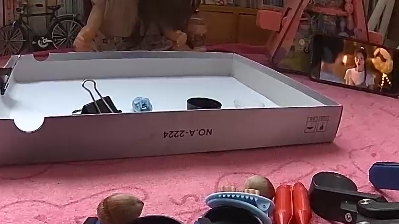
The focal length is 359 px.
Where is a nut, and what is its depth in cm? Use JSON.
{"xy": [119, 210], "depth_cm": 17.6}
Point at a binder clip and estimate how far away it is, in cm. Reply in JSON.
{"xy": [96, 103], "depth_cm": 30.9}
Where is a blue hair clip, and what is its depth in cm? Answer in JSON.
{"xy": [240, 200], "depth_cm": 18.6}
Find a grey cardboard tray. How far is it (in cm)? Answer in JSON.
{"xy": [152, 137], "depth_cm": 25.0}
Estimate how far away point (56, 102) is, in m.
0.354
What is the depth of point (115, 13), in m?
0.552
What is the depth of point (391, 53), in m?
0.472
